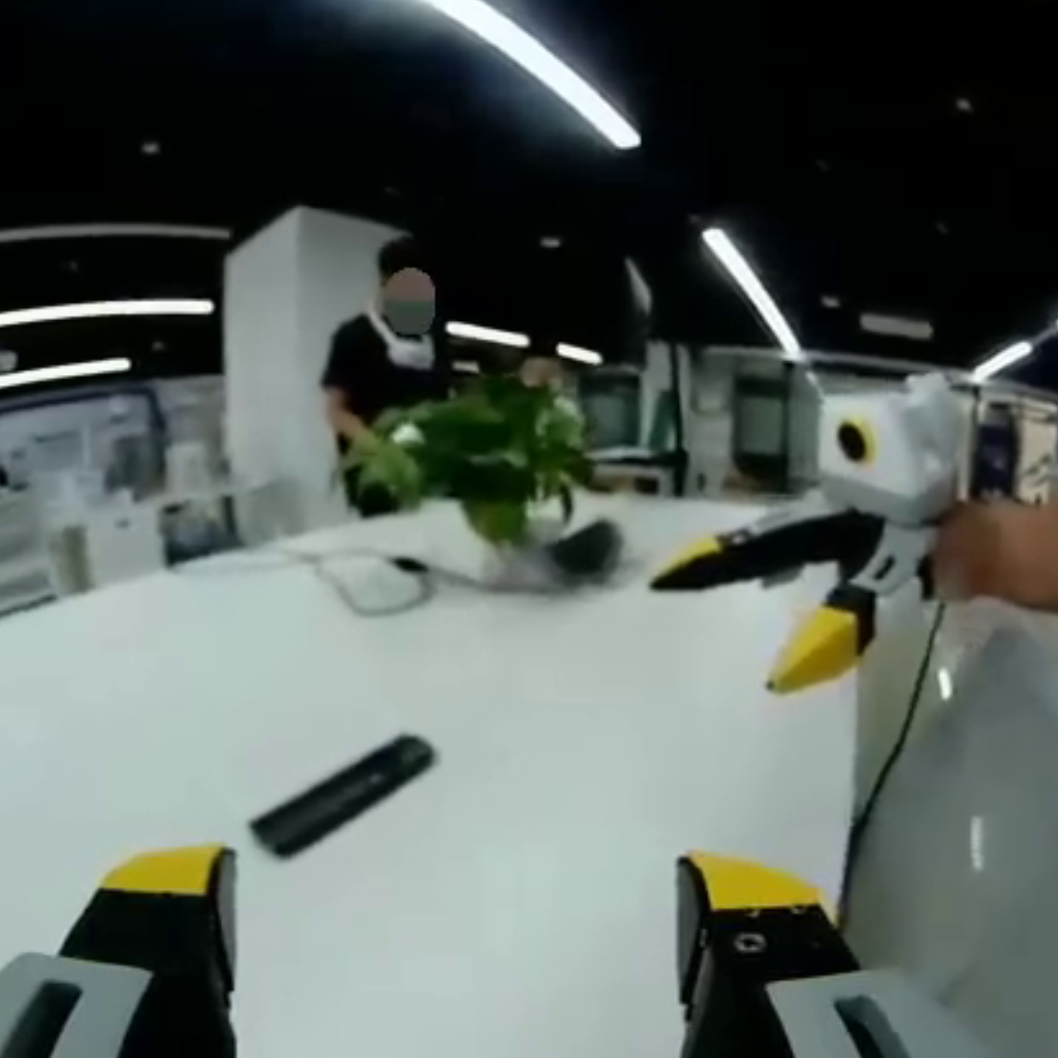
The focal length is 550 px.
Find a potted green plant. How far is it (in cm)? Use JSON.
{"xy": [500, 449], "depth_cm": 72.1}
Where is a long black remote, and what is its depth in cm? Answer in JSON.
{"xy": [341, 796], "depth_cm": 34.5}
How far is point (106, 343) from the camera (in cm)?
311.2
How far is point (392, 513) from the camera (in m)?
1.627
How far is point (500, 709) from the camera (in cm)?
47.2
